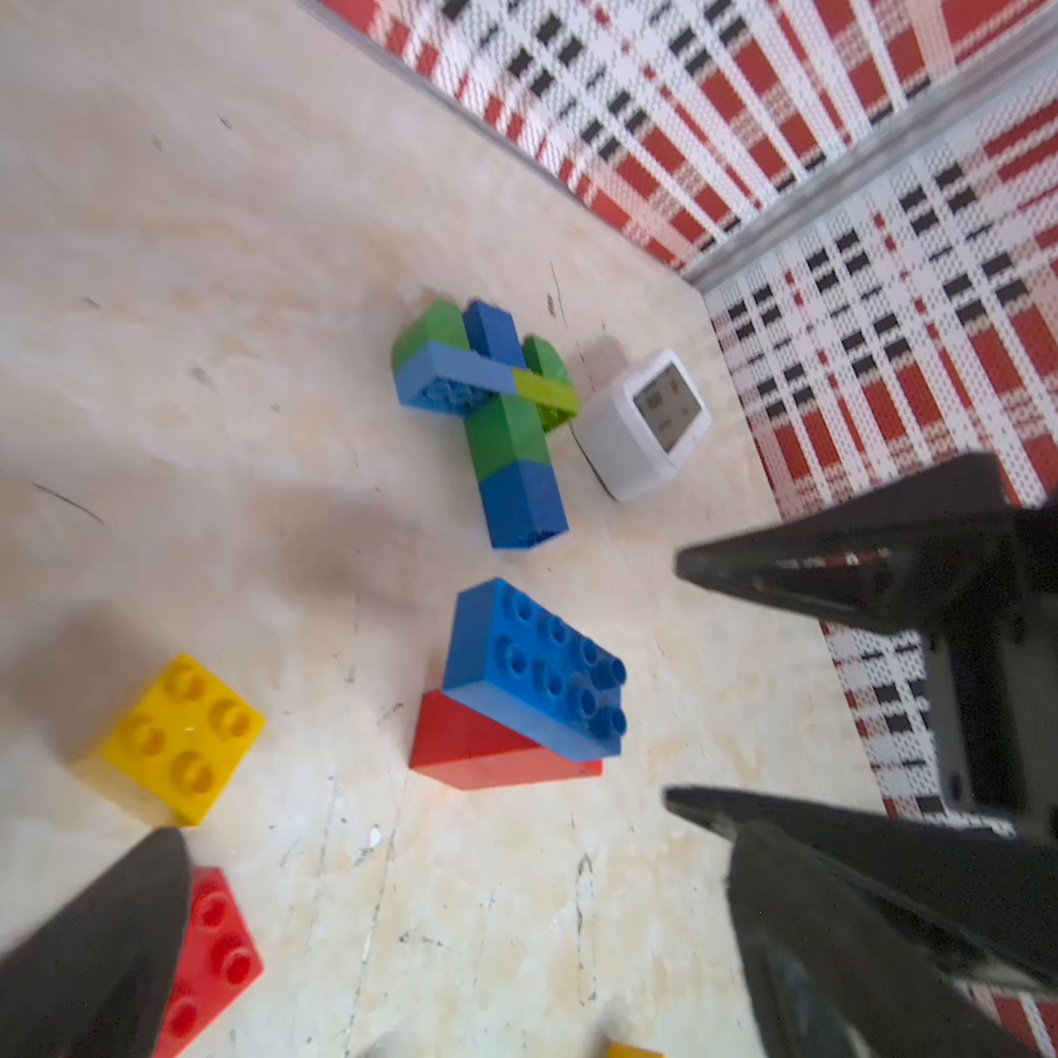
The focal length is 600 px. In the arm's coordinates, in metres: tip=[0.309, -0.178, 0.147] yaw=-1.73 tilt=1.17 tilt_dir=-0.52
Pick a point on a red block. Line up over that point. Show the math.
Red block: pixel (470, 751)
Where the gripper would land: (173, 891)
Gap right in the image ≈ 0.087 m
Gap up in the image ≈ 0.044 m
Image right, in the arm's axes = (cos(yaw), sin(yaw)) = (cos(-1.73), sin(-1.73)) = (-0.159, -0.987)
Image up, in the arm's axes = (-sin(yaw), cos(yaw)) = (0.987, -0.159)
Move = gap right * image right + gap up * image up = 0.087 * (-0.159, -0.987) + 0.044 * (0.987, -0.159) = (0.030, -0.093) m
Target = tip + move = (0.309, -0.178) + (0.030, -0.093) = (0.339, -0.271) m
Distance to move = sqrt(0.030^2 + (-0.093)^2) = 0.098 m
Already lined up (within 0.02 m)? 0.098 >= 0.02, so no
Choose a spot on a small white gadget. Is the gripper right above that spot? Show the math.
Small white gadget: pixel (640, 428)
Where the gripper would land: (173, 891)
Gap right in the image ≈ 0.228 m
Gap up in the image ≈ 0.263 m
Image right, in the arm's axes = (cos(yaw), sin(yaw)) = (cos(-1.73), sin(-1.73)) = (-0.159, -0.987)
Image up, in the arm's axes = (-sin(yaw), cos(yaw)) = (0.987, -0.159)
Move = gap right * image right + gap up * image up = 0.228 * (-0.159, -0.987) + 0.263 * (0.987, -0.159) = (0.223, -0.267) m
Target = tip + move = (0.309, -0.178) + (0.223, -0.267) = (0.532, -0.445) m
Distance to move = sqrt(0.223^2 + (-0.267)^2) = 0.348 m
Lined up (within 0.02 m)? 0.348 >= 0.02, so no
